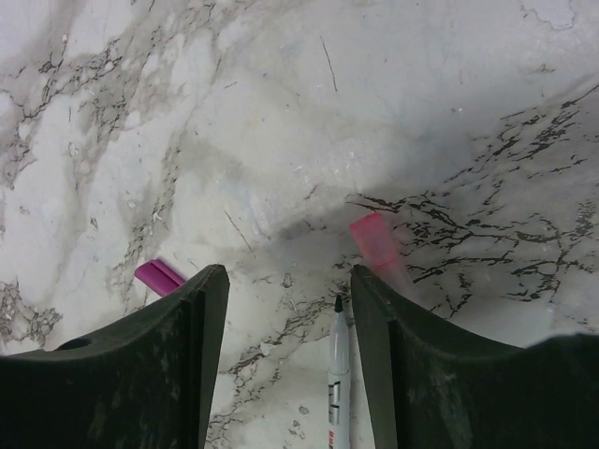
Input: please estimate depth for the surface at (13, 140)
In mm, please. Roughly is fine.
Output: 243
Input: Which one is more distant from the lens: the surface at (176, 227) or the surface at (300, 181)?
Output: surface at (176, 227)
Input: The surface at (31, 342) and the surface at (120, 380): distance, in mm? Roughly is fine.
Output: 337
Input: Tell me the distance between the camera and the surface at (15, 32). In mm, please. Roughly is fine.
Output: 211
